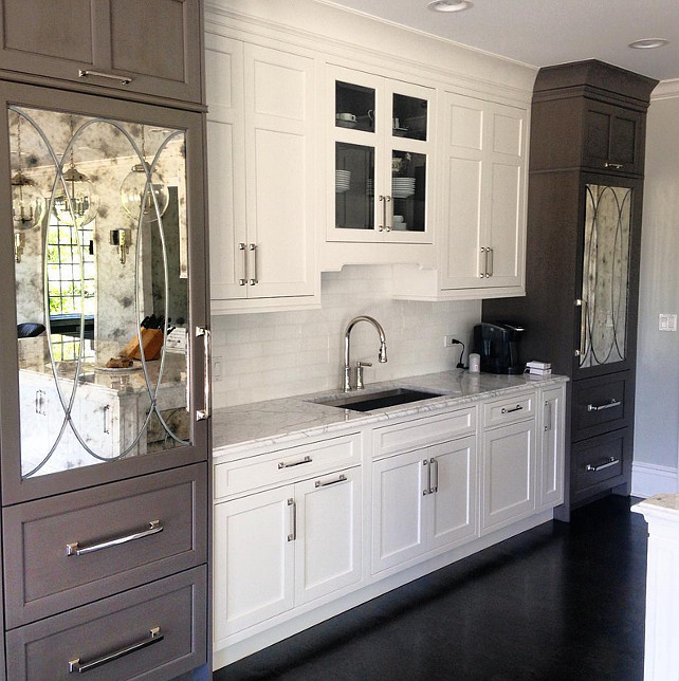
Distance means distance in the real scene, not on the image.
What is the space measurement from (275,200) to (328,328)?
0.98m

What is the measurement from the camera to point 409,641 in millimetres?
3354

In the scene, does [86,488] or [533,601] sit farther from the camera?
[533,601]

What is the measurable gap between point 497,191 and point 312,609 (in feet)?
8.24

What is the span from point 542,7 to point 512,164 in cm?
123

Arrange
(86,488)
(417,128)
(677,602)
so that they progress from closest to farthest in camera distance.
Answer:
(677,602)
(86,488)
(417,128)

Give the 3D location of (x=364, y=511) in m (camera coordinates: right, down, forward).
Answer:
(0.11, 0.75, 3.54)

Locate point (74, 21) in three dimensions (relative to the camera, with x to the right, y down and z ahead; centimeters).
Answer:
(-77, -92, 232)

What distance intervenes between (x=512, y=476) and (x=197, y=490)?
7.15 feet

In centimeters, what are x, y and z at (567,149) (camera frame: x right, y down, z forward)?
(131, -110, 461)

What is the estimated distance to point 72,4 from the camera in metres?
2.31

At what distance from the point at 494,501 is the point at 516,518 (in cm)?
26

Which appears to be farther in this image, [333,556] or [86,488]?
[333,556]

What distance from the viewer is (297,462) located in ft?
10.6

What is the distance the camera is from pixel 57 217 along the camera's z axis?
234 cm

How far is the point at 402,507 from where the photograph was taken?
373cm

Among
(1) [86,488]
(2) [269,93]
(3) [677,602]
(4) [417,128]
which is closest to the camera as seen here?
(3) [677,602]

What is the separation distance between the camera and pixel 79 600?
2488 millimetres

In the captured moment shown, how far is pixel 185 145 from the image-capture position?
265 centimetres

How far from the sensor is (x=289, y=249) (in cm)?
342

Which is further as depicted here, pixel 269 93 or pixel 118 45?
pixel 269 93

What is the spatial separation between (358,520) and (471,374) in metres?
1.53

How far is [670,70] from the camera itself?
15.4 ft
